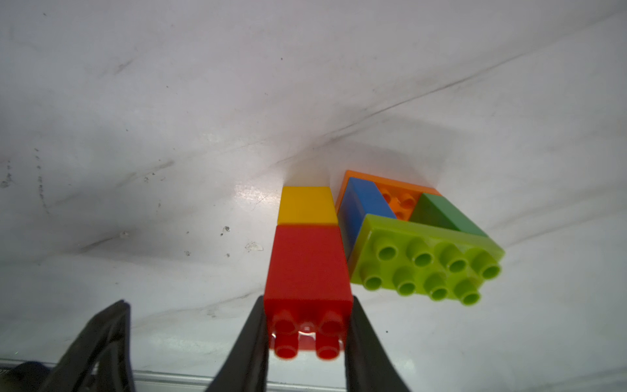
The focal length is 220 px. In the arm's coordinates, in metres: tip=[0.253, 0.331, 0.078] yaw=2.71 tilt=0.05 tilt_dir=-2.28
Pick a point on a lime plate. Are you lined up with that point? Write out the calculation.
Lime plate: at (427, 261)
Where the gripper would land: (307, 312)
Error right in the picture ~ 0.053 m
Error up in the picture ~ 0.020 m
Picture right, in the arm's axes = (cos(yaw), sin(yaw)) = (cos(2.71), sin(2.71)) = (-0.908, 0.418)
Picture up, in the arm's axes = (-sin(yaw), cos(yaw)) = (-0.418, -0.908)
Move = error right * picture right + error up * picture up = 0.053 * (-0.908, 0.418) + 0.020 * (-0.418, -0.908) = (-0.056, 0.004) m
New position = tip + move = (0.253, 0.331) + (-0.056, 0.004) = (0.197, 0.335) m
Distance to move = sqrt((-0.056)**2 + 0.004**2) = 0.056 m
Lined up (within 0.02 m)? 0.056 >= 0.02, so no
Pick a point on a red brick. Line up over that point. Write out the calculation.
Red brick: at (309, 264)
Where the gripper would land: (307, 312)
Error right in the picture ~ 0.001 m
Error up in the picture ~ 0.025 m
Picture right, in the arm's axes = (cos(yaw), sin(yaw)) = (cos(2.71), sin(2.71)) = (-0.908, 0.418)
Picture up, in the arm's axes = (-sin(yaw), cos(yaw)) = (-0.418, -0.908)
Move = error right * picture right + error up * picture up = 0.001 * (-0.908, 0.418) + 0.025 * (-0.418, -0.908) = (-0.011, -0.022) m
New position = tip + move = (0.253, 0.331) + (-0.011, -0.022) = (0.242, 0.309) m
Distance to move = sqrt((-0.011)**2 + (-0.022)**2) = 0.025 m
Lined up before the move (within 0.02 m)? 0.025 >= 0.02, so no
